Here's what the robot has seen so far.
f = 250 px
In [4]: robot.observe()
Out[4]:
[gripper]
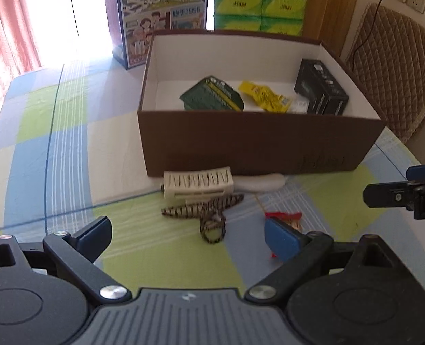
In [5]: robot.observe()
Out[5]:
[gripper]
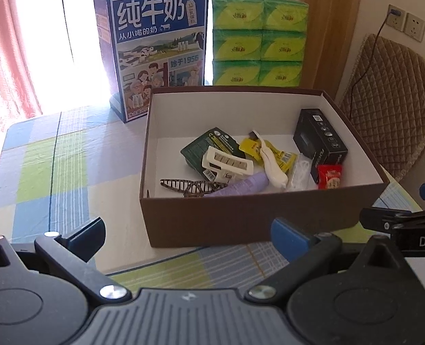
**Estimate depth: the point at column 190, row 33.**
48.9 cm

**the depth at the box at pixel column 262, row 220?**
31.6 cm

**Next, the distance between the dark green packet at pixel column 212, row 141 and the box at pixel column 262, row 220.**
19.6 cm

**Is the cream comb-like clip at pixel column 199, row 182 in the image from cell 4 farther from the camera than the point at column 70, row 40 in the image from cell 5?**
no

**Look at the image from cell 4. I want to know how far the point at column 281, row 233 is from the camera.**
11.2 cm

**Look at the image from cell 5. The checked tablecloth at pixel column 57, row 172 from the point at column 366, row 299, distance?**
50.0 cm

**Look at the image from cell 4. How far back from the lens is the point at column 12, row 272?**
5.7 cm

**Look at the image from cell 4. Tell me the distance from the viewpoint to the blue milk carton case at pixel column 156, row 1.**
43.5 cm

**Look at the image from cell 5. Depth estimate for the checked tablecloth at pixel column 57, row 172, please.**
42.3 cm

